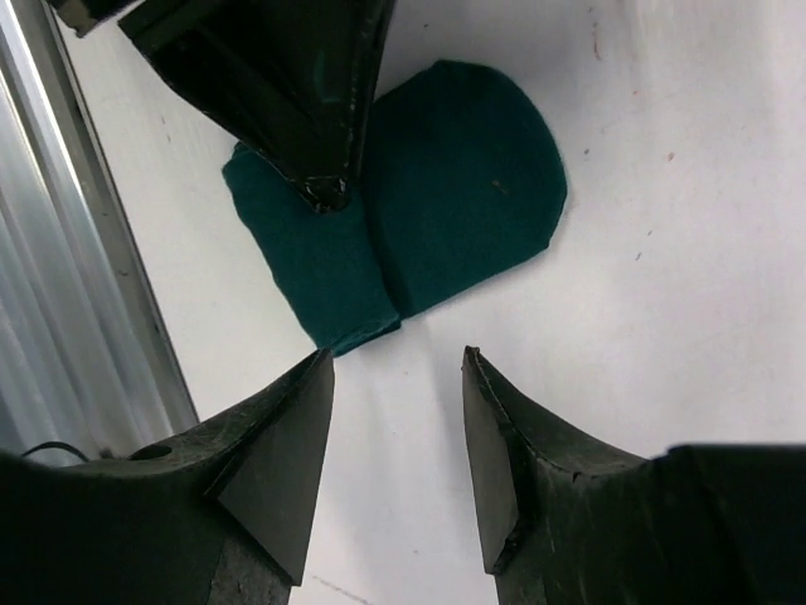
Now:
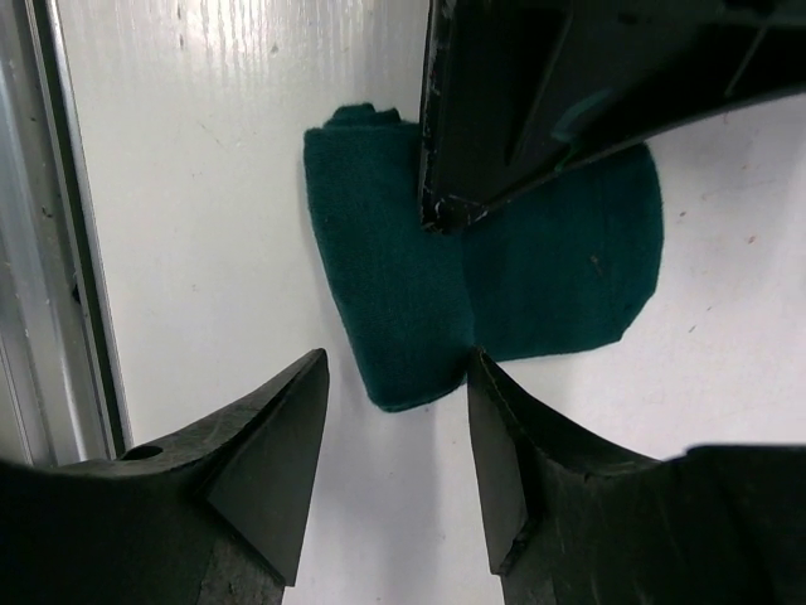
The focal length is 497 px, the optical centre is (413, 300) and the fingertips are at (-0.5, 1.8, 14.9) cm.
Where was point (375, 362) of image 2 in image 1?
[324, 332]
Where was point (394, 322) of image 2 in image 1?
[326, 295]
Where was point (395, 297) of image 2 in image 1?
[322, 276]
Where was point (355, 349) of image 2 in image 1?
[306, 328]
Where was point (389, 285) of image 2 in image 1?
[316, 268]
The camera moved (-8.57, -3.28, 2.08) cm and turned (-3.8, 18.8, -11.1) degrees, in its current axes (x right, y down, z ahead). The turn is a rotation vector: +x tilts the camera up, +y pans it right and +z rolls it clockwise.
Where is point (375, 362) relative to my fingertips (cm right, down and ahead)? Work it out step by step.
Same point in image 1: (324, 332)
Lens distortion: small
Without the rotation = (324, 332) rotated by (3.8, -18.8, 11.1) degrees = (137, 264)
Parallax in x = 137 - 375 = -238 px
Pixels from centre = 137 - 413 = -276 px
Depth = (focal length * move right - pixels from centre * move ahead) / parallax = (497 * (-8.57) - (-276) * 2.08) / (-238) = (-4259.29 - (-574.08)) / (-238) = -3685.21 / (-238) = 15.5 cm
Right of the camera = (x - centre x) * depth / focal length = (375 - 413) * 15.5 / 497 = -1.2 cm
Down from the camera = (y - centre y) * depth / focal length = (362 - 300) * 15.5 / 497 = 1.9 cm
Offset = (right, down, depth) - fingertips = (-1.2, 1.9, 15.5) - (-0.5, 1.8, 14.9) = (-0.7, 0.1, 0.6) cm
Between the fingers? yes
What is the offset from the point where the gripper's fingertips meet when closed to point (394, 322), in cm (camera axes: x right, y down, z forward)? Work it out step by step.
Same point in image 1: (326, 295)
Lens distortion: small
Without the rotation = (326, 295) rotated by (3.8, -18.8, 11.1) degrees = (147, 223)
Parallax in x = 147 - 394 = -247 px
Pixels from centre = 147 - 413 = -266 px
Depth = (focal length * move right - pixels from centre * move ahead) / parallax = (497 * (-8.57) - (-266) * 2.08) / (-247) = (-4259.29 - (-553.28)) / (-247) = -3706.01 / (-247) = 15.0 cm
Right of the camera = (x - centre x) * depth / focal length = (394 - 413) * 15.0 / 497 = -0.6 cm
Down from the camera = (y - centre y) * depth / focal length = (322 - 300) * 15.0 / 497 = 0.7 cm
Offset = (right, down, depth) - fingertips = (-0.6, 0.7, 15.0) - (-0.5, 1.8, 14.9) = (-0.1, -1.1, 0.1) cm
Between the fingers? maybe
